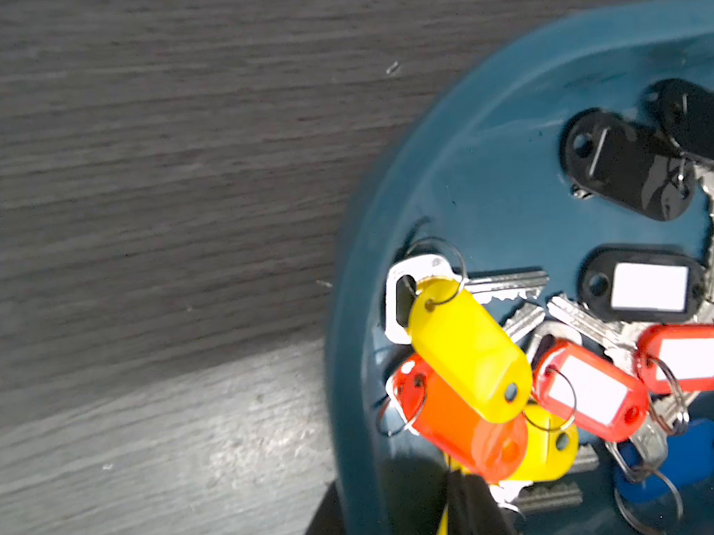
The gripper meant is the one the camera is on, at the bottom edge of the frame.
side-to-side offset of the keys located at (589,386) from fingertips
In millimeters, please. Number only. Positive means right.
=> 57
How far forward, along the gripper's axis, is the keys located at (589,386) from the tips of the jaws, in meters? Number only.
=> 0.042
